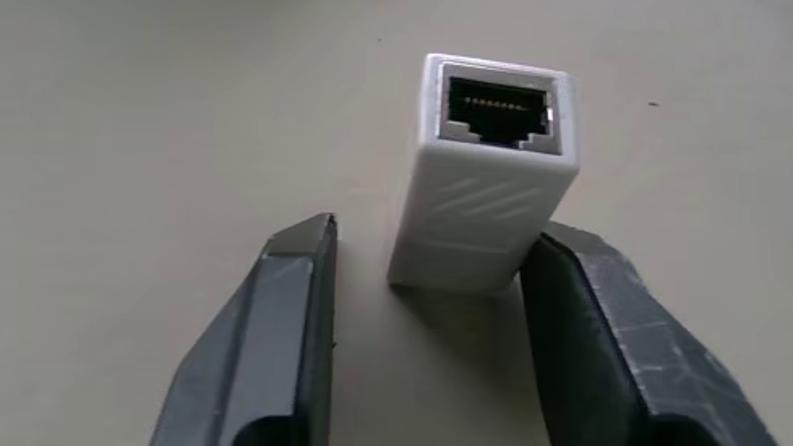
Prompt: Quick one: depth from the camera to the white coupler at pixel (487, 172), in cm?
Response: Approximately 7.6 centimetres.

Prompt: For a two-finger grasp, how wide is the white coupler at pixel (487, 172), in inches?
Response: That'd be about 0.7 inches.

